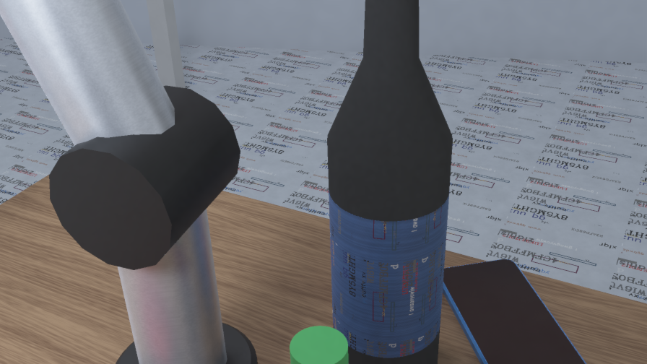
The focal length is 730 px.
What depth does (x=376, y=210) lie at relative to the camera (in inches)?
16.82

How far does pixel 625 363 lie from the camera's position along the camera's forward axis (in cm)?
52.9

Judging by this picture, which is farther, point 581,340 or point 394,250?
point 581,340

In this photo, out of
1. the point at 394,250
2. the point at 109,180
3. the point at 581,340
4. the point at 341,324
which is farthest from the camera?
the point at 581,340

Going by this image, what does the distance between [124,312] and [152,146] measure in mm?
260

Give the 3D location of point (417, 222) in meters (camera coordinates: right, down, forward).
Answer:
(0.056, 0.024, 0.433)

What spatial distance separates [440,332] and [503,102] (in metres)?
2.290

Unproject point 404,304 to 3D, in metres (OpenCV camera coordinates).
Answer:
(0.051, 0.078, 0.463)

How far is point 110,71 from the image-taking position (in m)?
0.369

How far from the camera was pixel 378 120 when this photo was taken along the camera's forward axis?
408mm

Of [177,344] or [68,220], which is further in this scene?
[177,344]

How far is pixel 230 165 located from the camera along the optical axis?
430 millimetres

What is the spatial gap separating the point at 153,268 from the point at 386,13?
19.3 centimetres

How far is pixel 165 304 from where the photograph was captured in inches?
16.95

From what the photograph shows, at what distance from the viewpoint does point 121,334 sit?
1.878 ft

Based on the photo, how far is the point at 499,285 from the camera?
59.6cm

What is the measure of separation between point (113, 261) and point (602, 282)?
165.5cm

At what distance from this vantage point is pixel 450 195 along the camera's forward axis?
2194 millimetres

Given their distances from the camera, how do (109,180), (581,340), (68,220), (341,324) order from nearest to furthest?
(109,180) < (68,220) < (341,324) < (581,340)

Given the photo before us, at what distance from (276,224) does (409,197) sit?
0.291m

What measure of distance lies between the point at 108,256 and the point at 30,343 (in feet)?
0.703

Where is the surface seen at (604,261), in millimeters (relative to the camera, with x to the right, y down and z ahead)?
(731, 206, 1900)
